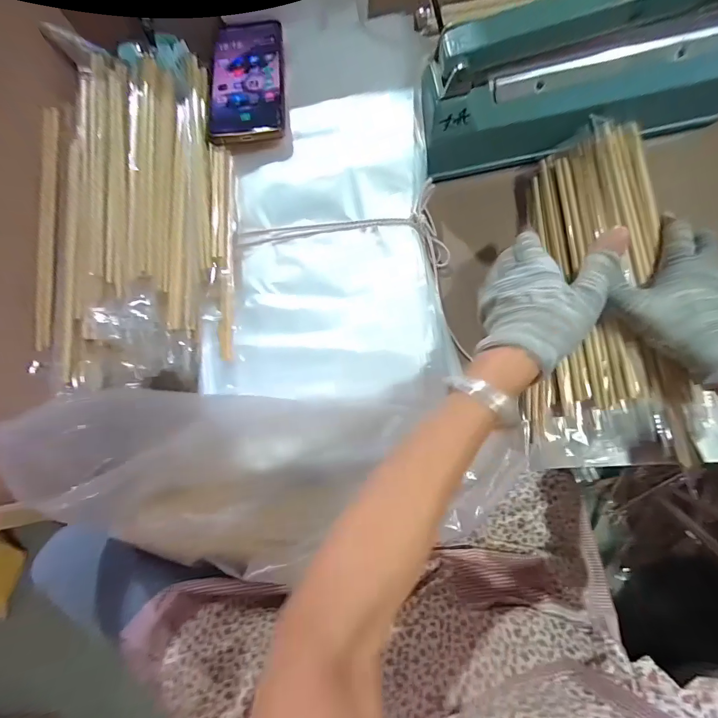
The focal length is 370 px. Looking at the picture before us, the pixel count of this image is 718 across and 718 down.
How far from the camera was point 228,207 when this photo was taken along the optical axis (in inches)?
14.47

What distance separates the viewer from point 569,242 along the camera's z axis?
351 millimetres

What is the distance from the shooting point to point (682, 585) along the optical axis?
686 millimetres

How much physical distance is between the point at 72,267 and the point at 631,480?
968 mm

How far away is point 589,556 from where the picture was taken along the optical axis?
43.9 cm

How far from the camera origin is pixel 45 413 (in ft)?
0.906

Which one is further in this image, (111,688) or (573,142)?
(111,688)

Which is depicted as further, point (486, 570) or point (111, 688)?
point (111, 688)

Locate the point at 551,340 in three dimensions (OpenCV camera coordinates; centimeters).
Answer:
(13.0, -1.3, 24.9)

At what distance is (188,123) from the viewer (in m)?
0.374

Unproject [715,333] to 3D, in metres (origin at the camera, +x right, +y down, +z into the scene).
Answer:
(0.271, -0.020, 0.281)

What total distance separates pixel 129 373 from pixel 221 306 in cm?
13.0

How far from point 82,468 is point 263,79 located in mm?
410

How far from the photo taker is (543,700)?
0.818ft

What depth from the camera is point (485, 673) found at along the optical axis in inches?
11.83

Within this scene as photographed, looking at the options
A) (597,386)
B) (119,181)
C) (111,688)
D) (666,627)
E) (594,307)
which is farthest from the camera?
(111,688)

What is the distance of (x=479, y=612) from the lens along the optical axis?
0.343 meters

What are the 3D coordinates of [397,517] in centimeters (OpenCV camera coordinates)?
(2.3, 9.6, 22.3)

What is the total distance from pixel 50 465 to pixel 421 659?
345mm

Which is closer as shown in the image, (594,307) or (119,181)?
(594,307)

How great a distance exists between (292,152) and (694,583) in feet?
3.177

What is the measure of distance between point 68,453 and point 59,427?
0.024 meters

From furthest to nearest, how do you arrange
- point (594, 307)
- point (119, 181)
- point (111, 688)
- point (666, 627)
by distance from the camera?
1. point (111, 688)
2. point (666, 627)
3. point (119, 181)
4. point (594, 307)
